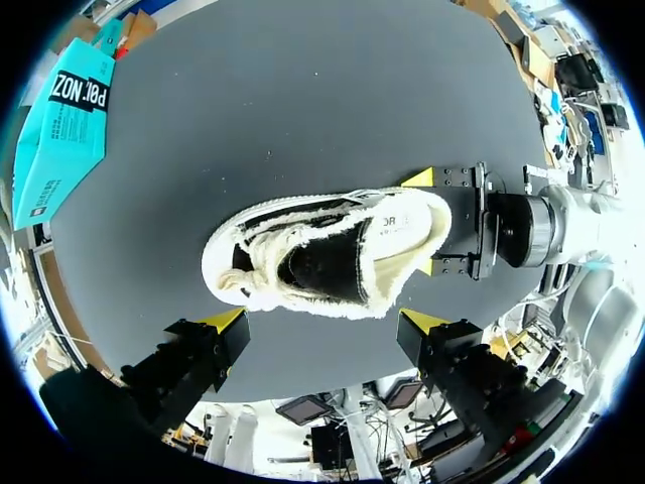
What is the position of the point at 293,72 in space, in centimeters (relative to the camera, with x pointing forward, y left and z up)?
(19.1, 3.6, 19.1)

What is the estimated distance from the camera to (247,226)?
0.181 meters

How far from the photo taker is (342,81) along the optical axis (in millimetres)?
199

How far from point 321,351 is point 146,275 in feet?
0.902

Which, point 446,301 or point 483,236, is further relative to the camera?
point 446,301

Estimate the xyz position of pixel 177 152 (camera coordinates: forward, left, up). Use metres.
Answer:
(0.196, 0.175, 0.100)

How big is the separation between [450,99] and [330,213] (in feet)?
0.818

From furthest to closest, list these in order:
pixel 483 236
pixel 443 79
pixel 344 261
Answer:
pixel 443 79 > pixel 483 236 > pixel 344 261

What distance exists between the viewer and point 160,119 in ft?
0.597

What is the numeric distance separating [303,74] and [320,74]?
0.020 m

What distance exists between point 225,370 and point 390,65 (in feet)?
1.089

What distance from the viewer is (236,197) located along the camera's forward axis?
0.216 metres

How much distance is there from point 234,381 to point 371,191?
0.353 meters

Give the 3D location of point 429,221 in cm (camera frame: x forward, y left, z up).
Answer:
(21.8, -11.8, 1.7)

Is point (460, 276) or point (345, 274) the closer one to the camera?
point (345, 274)

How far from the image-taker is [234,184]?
0.213 m

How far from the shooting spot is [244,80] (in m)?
0.187

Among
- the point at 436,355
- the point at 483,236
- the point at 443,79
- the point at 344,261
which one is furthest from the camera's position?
the point at 443,79

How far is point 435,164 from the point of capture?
0.755 ft

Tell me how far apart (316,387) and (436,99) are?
0.467 m

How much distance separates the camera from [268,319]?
0.250 metres

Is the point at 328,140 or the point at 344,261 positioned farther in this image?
the point at 328,140

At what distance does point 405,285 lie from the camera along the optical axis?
0.849ft
